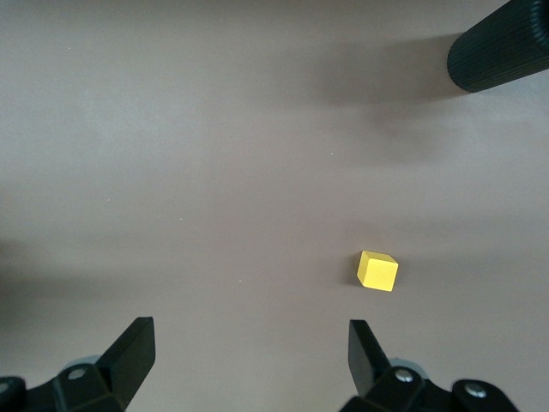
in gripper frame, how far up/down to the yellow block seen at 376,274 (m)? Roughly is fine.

Down: 0.09 m

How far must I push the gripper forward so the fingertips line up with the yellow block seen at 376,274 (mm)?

363 mm

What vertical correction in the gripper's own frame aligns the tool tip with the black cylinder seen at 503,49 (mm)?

Up: 222 mm

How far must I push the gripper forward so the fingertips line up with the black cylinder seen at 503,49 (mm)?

259 mm

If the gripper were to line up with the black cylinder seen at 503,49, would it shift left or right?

Right

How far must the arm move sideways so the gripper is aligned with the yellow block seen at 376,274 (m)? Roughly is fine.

Right: 0.18 m

